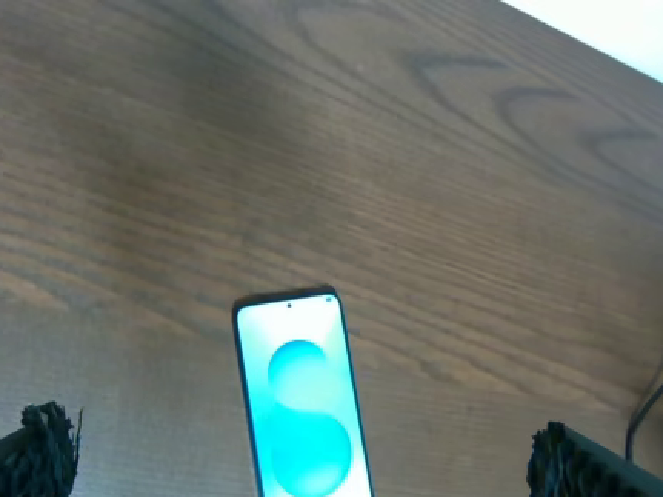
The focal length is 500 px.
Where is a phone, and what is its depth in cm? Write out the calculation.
Position in the image: (289, 323)
Opposite edges: (249, 428), (357, 410)
Apparent span = √((357 − 249)² + (428 − 410)²) = 109 px
Actual span ≈ 7.3 cm
Distance from the camera = focal length × actual span ÷ apparent span = 500 × 7.3 ÷ 109 = 33.5 cm
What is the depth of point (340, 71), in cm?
38.1
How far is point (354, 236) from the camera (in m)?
0.36
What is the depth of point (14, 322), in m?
0.28
